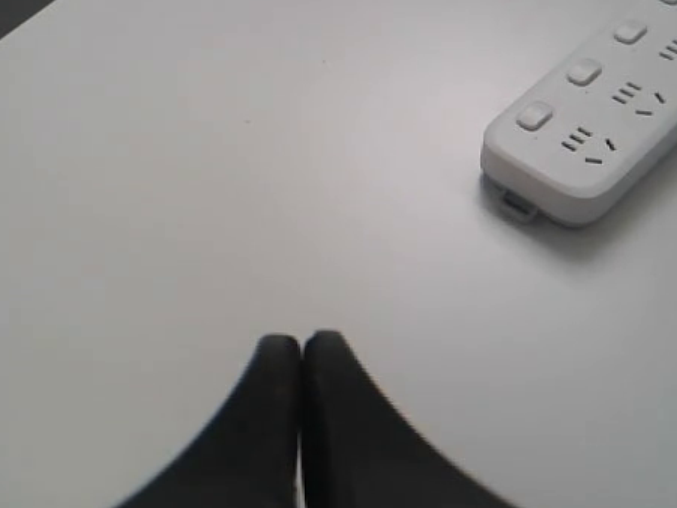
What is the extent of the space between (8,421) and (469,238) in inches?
9.88

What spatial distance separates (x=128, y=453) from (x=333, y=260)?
0.139 m

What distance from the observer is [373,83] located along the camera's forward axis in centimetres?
46.5

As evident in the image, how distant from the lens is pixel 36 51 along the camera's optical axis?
529 millimetres

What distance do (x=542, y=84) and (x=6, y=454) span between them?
333 mm

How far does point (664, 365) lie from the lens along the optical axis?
341 millimetres

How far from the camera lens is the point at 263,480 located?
75 millimetres

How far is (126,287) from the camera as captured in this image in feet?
1.315

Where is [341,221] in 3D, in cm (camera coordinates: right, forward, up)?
(0.2, 40.7, 1.8)

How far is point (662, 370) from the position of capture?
340 millimetres

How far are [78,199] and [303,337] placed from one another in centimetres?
17.5

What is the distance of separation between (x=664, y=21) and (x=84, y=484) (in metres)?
0.387

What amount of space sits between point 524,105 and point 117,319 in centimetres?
24.4

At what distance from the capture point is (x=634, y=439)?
12.79 inches

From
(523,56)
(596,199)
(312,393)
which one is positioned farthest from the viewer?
(523,56)

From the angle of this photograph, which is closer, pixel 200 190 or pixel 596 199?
pixel 596 199

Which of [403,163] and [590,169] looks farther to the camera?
[403,163]

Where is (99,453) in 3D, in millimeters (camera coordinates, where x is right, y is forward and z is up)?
(-113, 350, -94)

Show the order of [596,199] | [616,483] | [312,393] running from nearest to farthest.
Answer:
[312,393] → [616,483] → [596,199]

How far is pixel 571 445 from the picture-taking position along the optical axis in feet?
1.072

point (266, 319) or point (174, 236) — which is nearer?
point (266, 319)

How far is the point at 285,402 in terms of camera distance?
0.307 ft

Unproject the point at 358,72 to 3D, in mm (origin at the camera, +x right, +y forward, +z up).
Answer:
(13, 472, 116)
